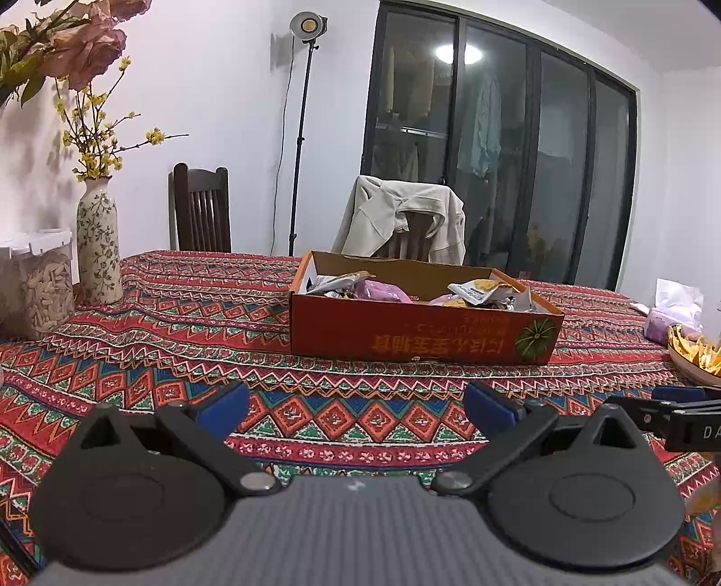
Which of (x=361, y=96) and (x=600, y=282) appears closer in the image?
(x=361, y=96)

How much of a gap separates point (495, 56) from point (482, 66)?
0.520 feet

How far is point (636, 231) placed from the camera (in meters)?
2.07

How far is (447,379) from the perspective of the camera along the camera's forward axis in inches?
13.25

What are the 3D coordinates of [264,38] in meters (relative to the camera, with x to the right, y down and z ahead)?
(-0.479, -1.344, 1.294)

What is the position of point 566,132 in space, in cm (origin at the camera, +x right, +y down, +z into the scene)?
(157.8, -127.1, 195.6)

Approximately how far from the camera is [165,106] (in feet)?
2.17

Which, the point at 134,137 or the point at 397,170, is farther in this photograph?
the point at 397,170

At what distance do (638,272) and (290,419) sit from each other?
3.03 metres

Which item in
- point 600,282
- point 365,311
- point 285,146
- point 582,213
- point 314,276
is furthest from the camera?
point 600,282

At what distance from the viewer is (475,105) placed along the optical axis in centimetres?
193.9

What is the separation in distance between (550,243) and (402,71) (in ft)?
5.41

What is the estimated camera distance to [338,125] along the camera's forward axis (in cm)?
179.5

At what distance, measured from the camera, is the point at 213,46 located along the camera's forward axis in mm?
820

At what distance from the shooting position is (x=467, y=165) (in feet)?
6.93

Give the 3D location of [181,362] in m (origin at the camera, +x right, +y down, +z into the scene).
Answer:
(-0.179, 0.063, 0.306)

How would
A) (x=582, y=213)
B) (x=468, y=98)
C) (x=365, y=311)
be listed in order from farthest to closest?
(x=582, y=213), (x=468, y=98), (x=365, y=311)

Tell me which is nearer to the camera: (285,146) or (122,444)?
(122,444)

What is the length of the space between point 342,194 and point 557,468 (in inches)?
78.70

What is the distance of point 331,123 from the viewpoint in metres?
1.78

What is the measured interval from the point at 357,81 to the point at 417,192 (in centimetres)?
97.6

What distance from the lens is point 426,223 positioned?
1413 millimetres

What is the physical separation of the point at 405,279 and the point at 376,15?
208.6cm
